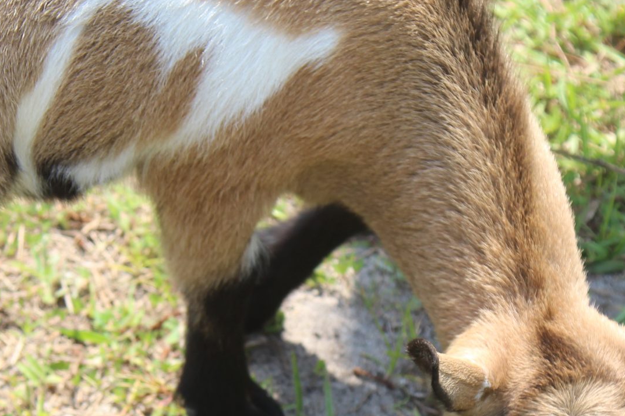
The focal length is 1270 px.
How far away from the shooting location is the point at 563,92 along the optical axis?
499cm

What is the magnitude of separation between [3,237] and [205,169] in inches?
57.4

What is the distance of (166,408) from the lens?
4086mm

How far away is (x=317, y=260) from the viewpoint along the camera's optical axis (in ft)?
13.8

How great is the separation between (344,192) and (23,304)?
137cm

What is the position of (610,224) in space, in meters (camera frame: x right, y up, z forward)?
(1.06, -0.06, 4.66)

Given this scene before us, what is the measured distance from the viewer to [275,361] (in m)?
4.32

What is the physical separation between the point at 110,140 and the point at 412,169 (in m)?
0.81

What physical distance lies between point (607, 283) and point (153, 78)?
2058 mm

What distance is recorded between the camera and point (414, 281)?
3.55 metres

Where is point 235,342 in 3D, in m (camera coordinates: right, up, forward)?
(-0.23, -0.40, 3.77)

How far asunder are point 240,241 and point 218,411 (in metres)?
0.61

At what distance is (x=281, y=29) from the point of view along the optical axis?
129 inches

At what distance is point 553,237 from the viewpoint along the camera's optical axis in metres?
3.43

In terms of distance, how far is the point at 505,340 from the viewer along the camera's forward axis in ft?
10.6

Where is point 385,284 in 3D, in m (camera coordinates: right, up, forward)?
(0.26, -0.28, 4.56)

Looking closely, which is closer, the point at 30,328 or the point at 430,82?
the point at 430,82

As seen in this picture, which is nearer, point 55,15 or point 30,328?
point 55,15

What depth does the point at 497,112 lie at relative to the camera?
346 cm

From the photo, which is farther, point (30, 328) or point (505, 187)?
point (30, 328)

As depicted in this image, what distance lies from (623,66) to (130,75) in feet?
8.62
